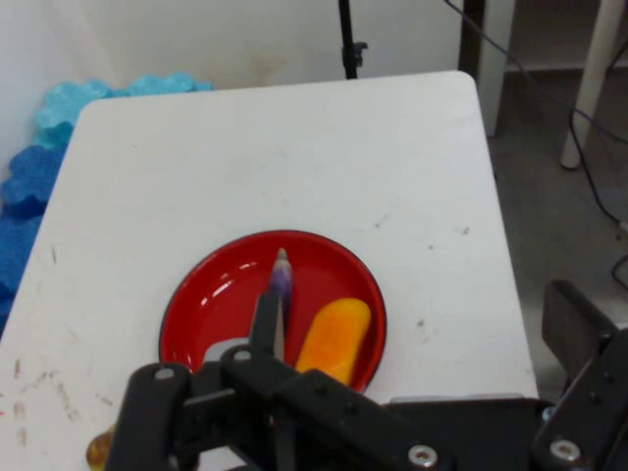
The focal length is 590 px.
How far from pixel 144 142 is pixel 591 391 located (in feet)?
2.692

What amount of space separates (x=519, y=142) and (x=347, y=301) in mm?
1114

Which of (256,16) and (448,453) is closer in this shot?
(448,453)

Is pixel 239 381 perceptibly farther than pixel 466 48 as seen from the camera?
No

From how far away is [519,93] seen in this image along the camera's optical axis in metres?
1.673

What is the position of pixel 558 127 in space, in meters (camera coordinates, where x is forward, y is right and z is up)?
(1.583, 0.645, 0.285)

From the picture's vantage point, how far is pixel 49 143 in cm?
106.1

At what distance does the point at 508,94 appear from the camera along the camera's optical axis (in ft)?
5.499

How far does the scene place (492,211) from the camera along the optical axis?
2.340 ft

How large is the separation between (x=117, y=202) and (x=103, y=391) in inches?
10.39

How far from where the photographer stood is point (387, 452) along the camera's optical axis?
3.74 inches

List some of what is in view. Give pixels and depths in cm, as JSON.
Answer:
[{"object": "mango", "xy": [335, 339], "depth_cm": 58.9}, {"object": "eggplant", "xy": [283, 279], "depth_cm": 65.1}]

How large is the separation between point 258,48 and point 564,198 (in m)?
0.806

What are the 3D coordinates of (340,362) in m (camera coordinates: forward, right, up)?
(0.576, 0.026, -0.124)

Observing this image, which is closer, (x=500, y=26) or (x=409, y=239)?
(x=409, y=239)

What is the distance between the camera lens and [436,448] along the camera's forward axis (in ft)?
0.308

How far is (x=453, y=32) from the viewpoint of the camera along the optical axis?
1.241m

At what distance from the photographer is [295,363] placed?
62.1 centimetres
